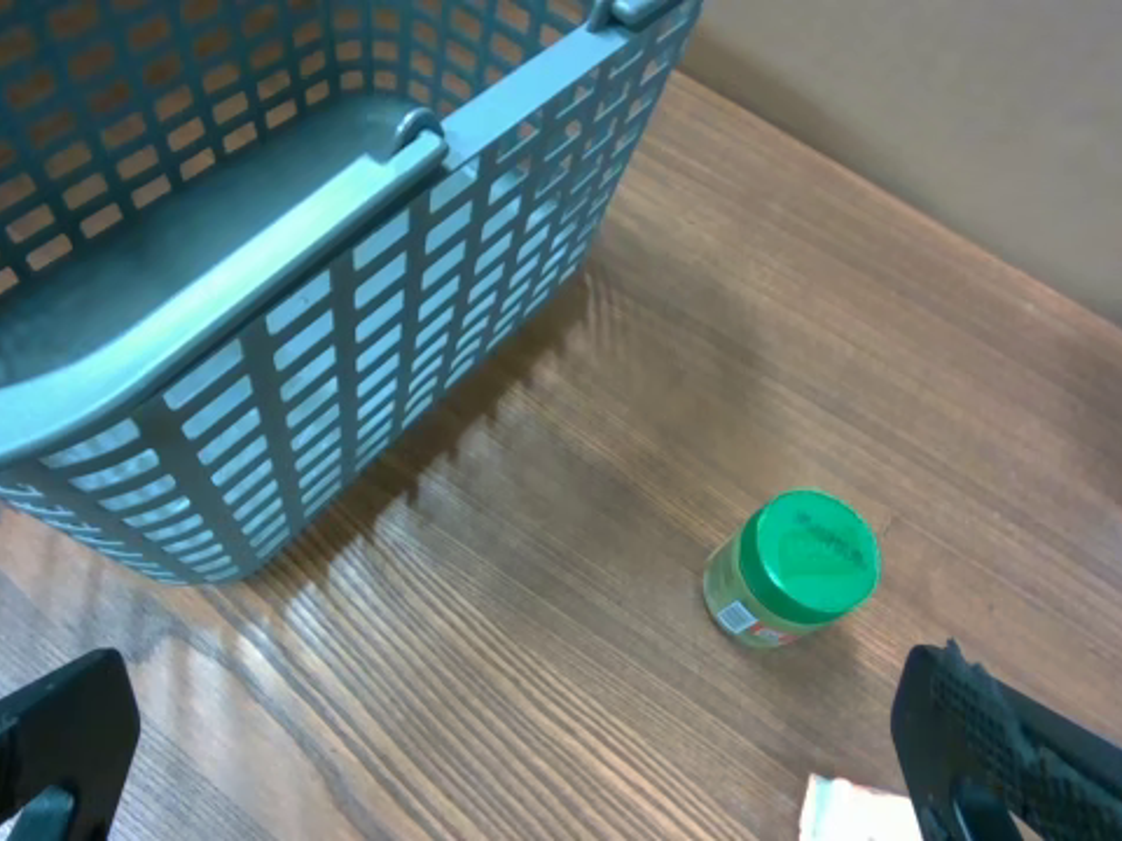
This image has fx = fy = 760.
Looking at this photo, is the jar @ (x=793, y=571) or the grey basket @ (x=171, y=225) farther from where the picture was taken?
grey basket
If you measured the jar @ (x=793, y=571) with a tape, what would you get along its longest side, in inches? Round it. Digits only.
4
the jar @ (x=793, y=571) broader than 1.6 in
yep
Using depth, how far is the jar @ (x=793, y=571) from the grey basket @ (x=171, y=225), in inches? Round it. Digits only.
18
